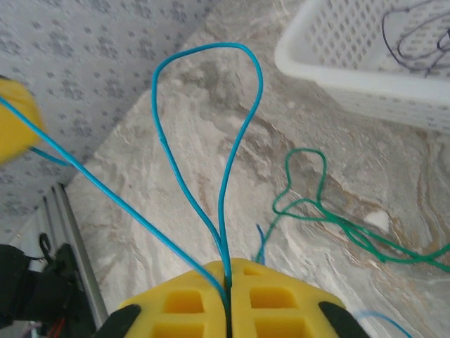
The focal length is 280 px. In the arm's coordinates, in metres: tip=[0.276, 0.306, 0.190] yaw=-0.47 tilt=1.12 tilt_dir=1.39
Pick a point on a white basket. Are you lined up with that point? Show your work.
White basket: pixel (332, 46)
Spot straight below the gripper: (342, 319)
Error right in the image ≈ 0.062 m (measured in the arm's xy plane; from this camera angle, the point appears left of the landing spot)
Error up in the image ≈ 0.233 m
Image right, in the arm's axes = (cos(yaw), sin(yaw)) = (cos(-0.47), sin(-0.47)) = (0.892, -0.453)
Image up, in the arm's axes = (-sin(yaw), cos(yaw)) = (0.453, 0.892)
Move = error right · image right + error up · image up = 0.062 · (0.892, -0.453) + 0.233 · (0.453, 0.892) = (0.161, 0.180) m
New position = tip + move = (0.276, 0.306) + (0.161, 0.180) = (0.437, 0.486) m
Distance to move = √(0.161² + 0.180²) = 0.241 m
Lined up (within 0.02 m)? 0.241 ≥ 0.02, so no
